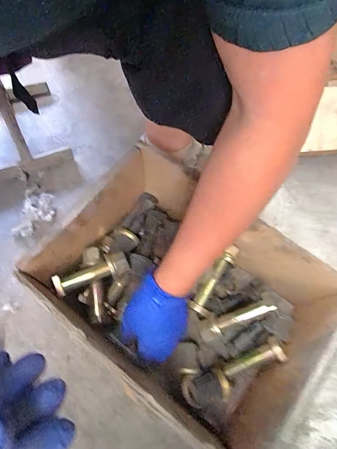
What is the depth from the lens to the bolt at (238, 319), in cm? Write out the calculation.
Opposite edges: (200, 335), (272, 303)
True size across the view: about 11.8 cm
Apparent size = sqrt((272 - 200)^2 + (335 - 303)^2) = 79 px
Focal length: about 310 px
Depth = focal length * true size / apparent size = 310 * 11.8 / 79 = 46.3 cm
